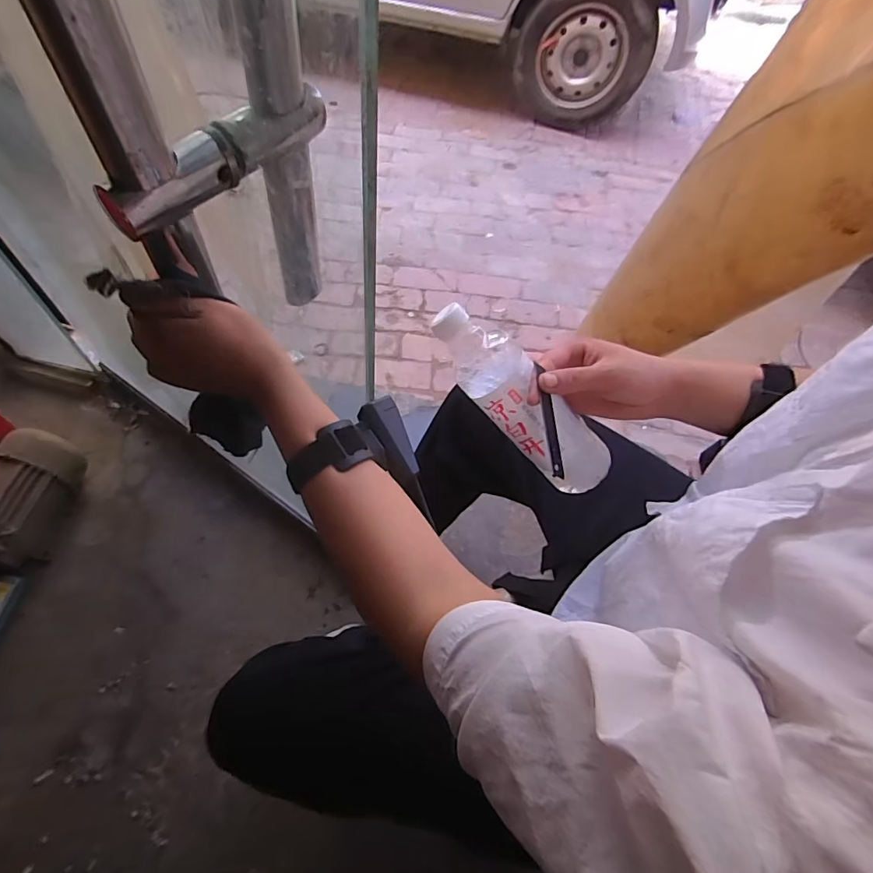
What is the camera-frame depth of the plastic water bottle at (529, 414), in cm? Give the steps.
Opposite edges: (438, 313), (600, 483)
Actual span across the view ≈ 22.2 cm
Apparent span = sqrt((600 - 438)^2 + (483 - 313)^2) = 235 px
Focal length ≈ 470 px
Depth = focal length * actual span / apparent span = 470 * 22.2 / 235 = 44.4 cm
